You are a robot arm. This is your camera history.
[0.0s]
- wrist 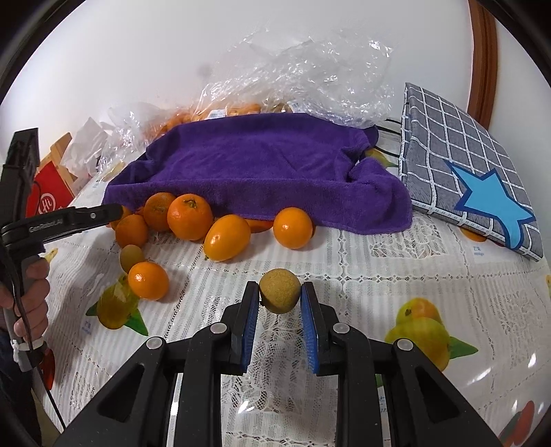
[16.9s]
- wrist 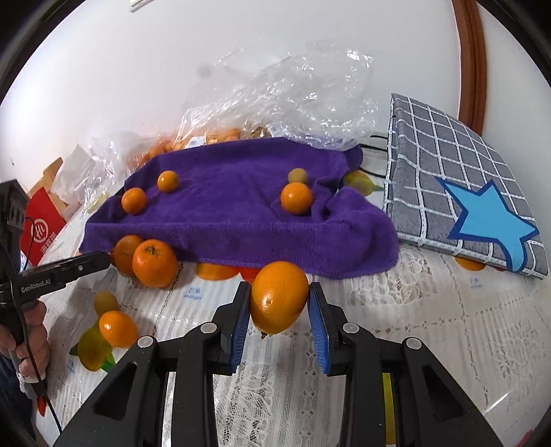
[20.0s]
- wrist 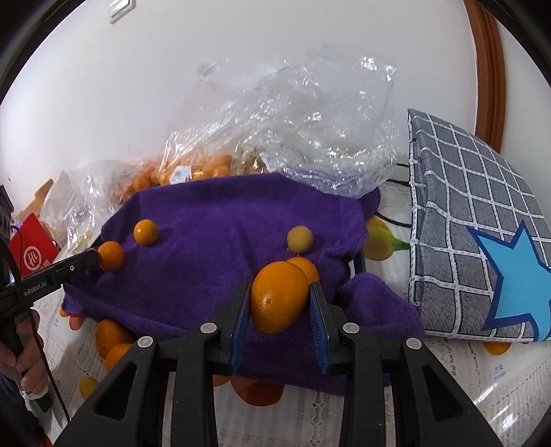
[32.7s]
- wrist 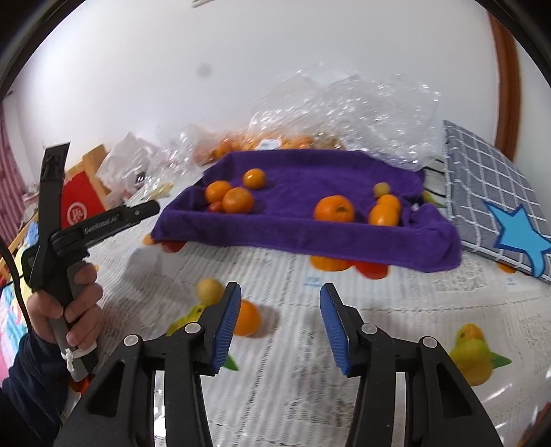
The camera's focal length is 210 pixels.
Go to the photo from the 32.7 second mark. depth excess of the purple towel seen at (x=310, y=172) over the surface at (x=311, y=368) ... 8.8 in
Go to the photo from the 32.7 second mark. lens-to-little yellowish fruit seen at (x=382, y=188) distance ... 10.3 in
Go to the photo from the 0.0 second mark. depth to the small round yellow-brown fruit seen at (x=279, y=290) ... 4.4 in
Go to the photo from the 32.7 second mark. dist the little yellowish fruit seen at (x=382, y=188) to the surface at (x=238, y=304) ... 9.6 in
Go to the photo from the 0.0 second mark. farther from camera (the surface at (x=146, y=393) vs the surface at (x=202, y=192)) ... the surface at (x=202, y=192)
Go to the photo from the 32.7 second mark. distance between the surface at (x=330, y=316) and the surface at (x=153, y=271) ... 8.8 in
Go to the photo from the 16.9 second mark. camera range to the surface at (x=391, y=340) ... 4.5 in
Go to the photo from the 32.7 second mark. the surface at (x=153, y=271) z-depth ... 8.9 in
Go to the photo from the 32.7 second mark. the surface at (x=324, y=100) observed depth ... 15.6 in
